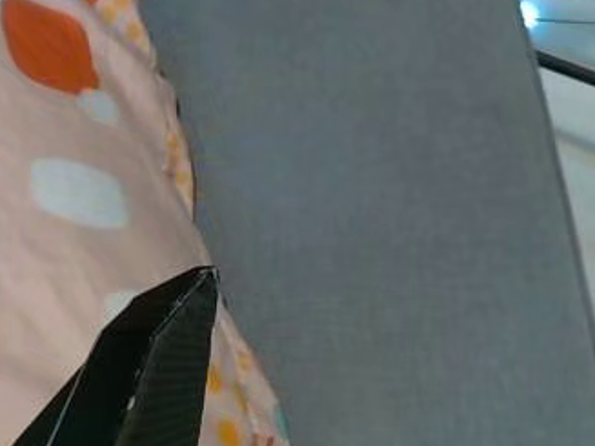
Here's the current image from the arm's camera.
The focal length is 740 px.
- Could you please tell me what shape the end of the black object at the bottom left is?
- Pointed and tapering
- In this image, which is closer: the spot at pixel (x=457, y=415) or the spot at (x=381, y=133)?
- The spot at pixel (x=457, y=415).
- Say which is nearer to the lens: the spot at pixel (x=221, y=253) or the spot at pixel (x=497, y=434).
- The spot at pixel (x=497, y=434).
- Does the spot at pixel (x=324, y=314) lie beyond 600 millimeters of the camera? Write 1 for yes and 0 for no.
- 0
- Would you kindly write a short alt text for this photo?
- A patterned pink fabric lies beside a plain grey surface, with a black gripper finger reaching in from the lower left.
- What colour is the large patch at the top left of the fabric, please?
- Orange-red
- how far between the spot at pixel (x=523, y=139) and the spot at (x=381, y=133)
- 97 millimeters.
